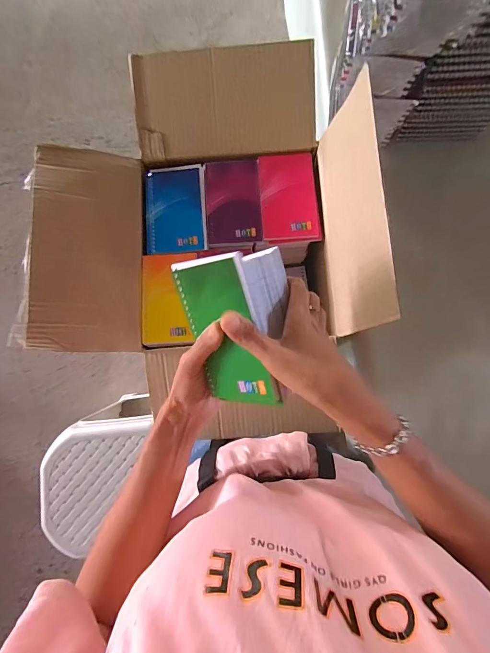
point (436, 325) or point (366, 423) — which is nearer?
point (366, 423)

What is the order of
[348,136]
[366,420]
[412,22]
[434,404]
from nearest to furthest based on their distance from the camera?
[366,420] < [412,22] < [348,136] < [434,404]

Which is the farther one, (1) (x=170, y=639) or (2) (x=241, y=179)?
(2) (x=241, y=179)

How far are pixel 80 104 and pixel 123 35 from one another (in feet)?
1.10

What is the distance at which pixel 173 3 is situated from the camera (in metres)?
1.45

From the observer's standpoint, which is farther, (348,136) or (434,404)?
(434,404)

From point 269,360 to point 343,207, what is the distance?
28.2cm

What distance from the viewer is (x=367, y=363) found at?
52.6 centimetres

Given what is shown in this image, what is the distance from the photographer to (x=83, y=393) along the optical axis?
52.16 inches

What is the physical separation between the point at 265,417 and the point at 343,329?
168mm

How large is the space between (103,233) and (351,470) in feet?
1.45

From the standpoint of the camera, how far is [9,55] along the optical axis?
4.650ft

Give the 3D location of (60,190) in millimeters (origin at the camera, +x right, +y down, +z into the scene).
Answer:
(-243, -179, 468)

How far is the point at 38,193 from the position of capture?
468mm

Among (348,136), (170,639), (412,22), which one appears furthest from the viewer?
(348,136)

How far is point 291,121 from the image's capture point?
53.3 cm

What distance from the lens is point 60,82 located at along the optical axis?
146.5 cm

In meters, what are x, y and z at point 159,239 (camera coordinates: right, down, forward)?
(-0.127, -0.130, 0.528)

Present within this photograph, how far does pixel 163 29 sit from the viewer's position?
1.47 m

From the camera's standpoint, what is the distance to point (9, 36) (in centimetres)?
141.4

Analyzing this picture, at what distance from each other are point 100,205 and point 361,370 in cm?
44.0

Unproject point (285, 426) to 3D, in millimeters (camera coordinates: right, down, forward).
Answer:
(59, 145, 514)

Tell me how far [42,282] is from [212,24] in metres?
1.56
